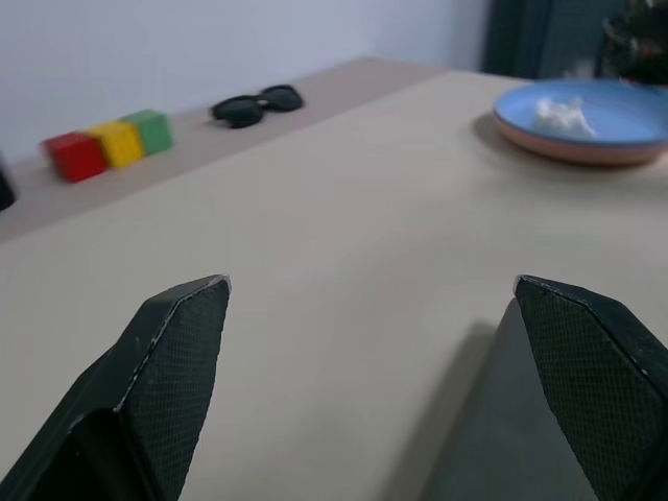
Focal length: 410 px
> distance from camera to pixel (471,439)? [cm]
17.6 centimeters.
> Calculate the distance from pixel (439,429) to pixel (382,451). [cm]
2.8 centimeters.
> What's the camera's distance to pixel (644,470)? [cm]
6.0 centimeters.
> How far is pixel (644,470) located from pixel (103,148)? [cm]
52.9 centimeters.
> does pixel (439,429) sit closer to the lens than pixel (103,148) does
Yes.
> Using depth, how far is pixel (471,439) from pixel (428,447)? [cm]
1.9 centimeters.
> Tell me the distance from the viewpoint to pixel (382,451). [cm]
17.9 centimeters.
